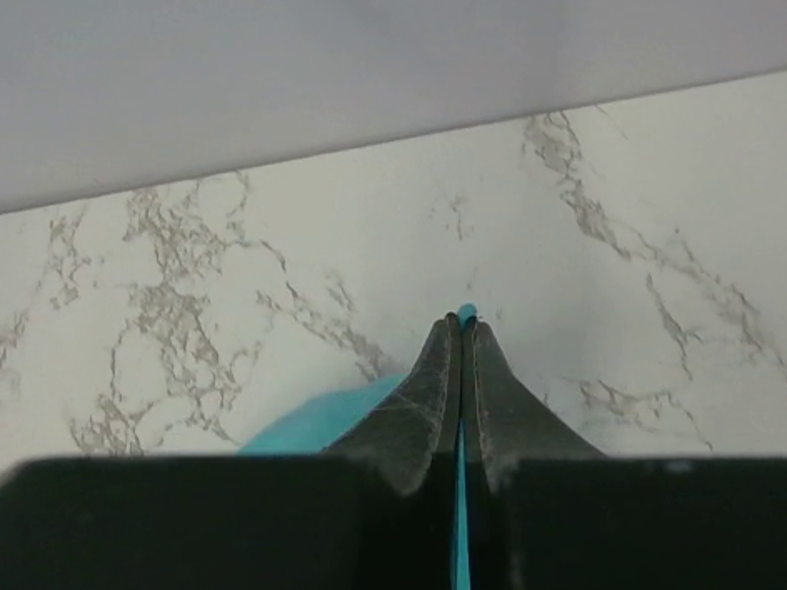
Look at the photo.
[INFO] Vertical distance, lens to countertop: 21.9 centimeters.
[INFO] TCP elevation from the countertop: 7.6 centimeters.
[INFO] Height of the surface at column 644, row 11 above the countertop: 4.7 centimeters.
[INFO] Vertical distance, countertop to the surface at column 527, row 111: 0.0 centimeters.
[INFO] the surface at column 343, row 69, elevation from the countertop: 4.6 centimeters.
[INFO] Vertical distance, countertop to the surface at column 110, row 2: 9.3 centimeters.
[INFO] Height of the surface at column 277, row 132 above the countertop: 1.9 centimeters.
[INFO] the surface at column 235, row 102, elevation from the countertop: 4.0 centimeters.
